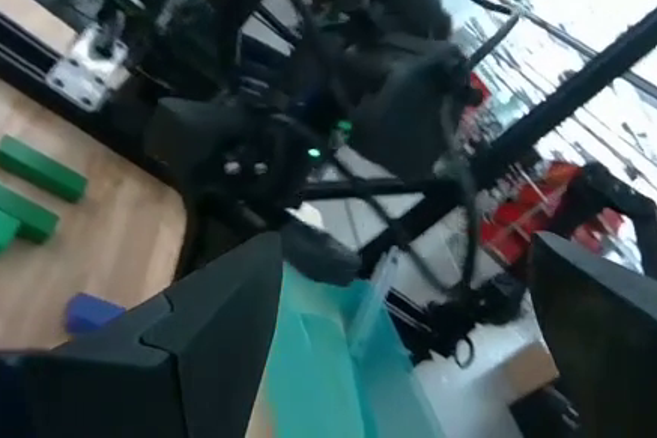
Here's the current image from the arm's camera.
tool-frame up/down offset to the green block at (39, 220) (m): down: 0.11
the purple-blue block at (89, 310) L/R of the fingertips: left
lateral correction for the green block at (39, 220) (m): left: 0.26
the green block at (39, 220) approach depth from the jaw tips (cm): 24
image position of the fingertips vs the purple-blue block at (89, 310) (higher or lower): higher
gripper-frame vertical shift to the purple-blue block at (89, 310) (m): down: 0.16
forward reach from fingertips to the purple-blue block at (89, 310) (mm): 202
